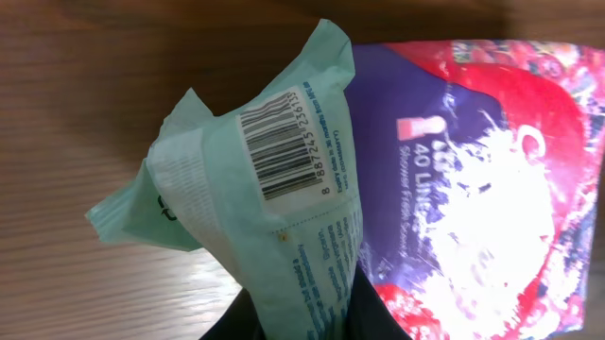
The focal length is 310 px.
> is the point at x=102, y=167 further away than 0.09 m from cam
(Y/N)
Y
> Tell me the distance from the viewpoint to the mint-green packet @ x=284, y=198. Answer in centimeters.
6.1 cm
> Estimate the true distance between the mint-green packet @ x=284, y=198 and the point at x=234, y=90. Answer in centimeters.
8.5 cm
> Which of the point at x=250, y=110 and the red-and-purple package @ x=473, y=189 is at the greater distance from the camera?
the red-and-purple package @ x=473, y=189
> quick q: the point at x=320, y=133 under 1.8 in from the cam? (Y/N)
N
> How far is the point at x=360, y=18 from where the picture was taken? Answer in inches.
5.5 in
